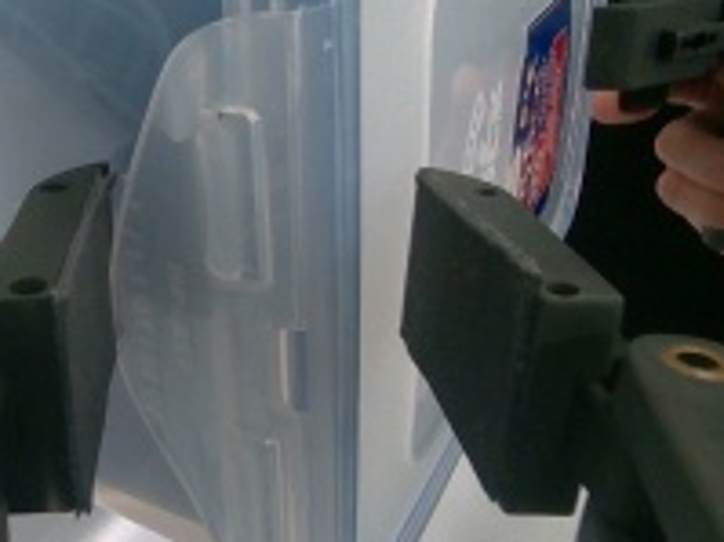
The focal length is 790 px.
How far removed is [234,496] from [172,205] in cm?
6.4

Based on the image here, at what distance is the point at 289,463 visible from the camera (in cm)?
14.5

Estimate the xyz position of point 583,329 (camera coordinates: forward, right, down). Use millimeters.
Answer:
(88, 22, 6)

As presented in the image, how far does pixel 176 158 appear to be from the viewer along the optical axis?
121mm

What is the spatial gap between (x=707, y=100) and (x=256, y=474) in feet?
0.773

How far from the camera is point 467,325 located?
10.3 cm

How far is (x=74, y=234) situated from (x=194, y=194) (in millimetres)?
33

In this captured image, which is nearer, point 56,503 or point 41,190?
point 56,503

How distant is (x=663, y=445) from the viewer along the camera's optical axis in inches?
2.92

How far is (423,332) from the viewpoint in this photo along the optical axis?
121 mm

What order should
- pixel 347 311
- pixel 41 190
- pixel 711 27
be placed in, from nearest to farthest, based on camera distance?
pixel 41 190, pixel 347 311, pixel 711 27

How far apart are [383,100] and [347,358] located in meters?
0.044

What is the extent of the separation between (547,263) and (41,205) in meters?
0.063

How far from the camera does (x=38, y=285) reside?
0.265 feet

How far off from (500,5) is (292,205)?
0.107 metres

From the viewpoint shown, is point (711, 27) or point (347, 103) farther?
point (711, 27)

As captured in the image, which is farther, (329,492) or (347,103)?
(329,492)

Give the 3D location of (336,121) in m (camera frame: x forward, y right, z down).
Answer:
(0.109, -0.004, -0.021)

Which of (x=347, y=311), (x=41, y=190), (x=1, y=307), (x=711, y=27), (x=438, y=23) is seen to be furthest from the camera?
(x=711, y=27)

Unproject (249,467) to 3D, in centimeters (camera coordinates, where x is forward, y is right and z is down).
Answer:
(15.1, -2.2, 3.8)

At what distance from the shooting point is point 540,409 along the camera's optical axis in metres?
0.091

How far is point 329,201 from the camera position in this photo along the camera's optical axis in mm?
116

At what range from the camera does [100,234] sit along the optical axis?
0.104 meters
